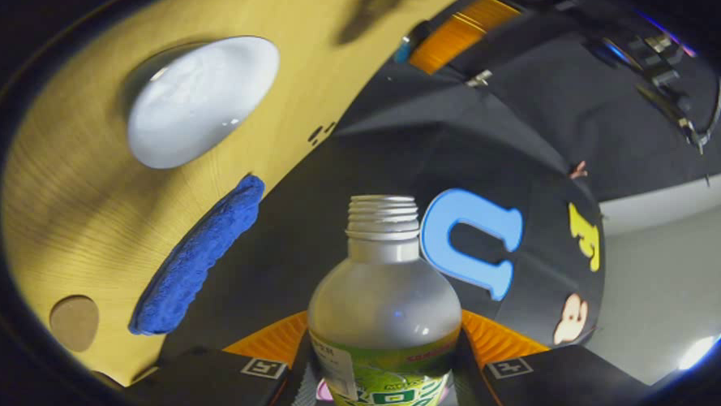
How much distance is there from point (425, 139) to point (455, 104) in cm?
13.2

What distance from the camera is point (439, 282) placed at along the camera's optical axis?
9.5 cm

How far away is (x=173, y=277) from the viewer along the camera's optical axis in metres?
0.251

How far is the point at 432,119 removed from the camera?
58.1 cm

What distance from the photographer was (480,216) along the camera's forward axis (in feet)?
1.864

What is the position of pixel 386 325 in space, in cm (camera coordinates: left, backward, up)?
(-0.8, -8.0, -4.8)

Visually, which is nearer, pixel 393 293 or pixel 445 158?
pixel 393 293

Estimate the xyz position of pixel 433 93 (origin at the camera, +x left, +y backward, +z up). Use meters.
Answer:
(-0.174, -0.569, 0.309)

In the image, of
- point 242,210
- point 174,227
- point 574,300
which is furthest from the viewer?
point 574,300

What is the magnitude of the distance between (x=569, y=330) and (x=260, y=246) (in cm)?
88.4

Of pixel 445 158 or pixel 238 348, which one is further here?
pixel 445 158

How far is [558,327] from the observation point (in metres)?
0.489

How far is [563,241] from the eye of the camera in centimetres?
57.6

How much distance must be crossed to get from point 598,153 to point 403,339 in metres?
0.833

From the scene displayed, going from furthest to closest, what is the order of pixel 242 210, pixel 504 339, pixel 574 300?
pixel 574 300
pixel 242 210
pixel 504 339

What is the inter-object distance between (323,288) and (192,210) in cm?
23.6

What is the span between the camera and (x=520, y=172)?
0.589 m

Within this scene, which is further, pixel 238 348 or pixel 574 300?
pixel 574 300

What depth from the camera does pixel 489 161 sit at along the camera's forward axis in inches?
23.09

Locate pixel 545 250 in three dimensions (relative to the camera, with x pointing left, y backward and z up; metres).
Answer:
(-0.503, -0.564, -0.144)

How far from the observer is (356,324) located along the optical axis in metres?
0.082

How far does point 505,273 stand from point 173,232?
26.37 inches

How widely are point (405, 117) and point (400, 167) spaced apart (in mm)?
144
